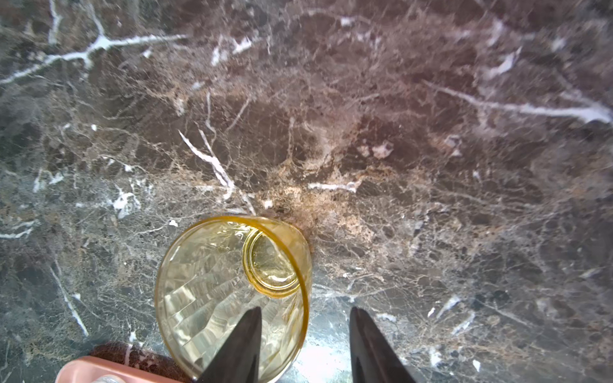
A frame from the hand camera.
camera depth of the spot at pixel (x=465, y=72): 17.3cm
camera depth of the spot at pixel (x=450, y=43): 17.5cm
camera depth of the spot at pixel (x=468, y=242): 17.2cm
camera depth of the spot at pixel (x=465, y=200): 17.3cm
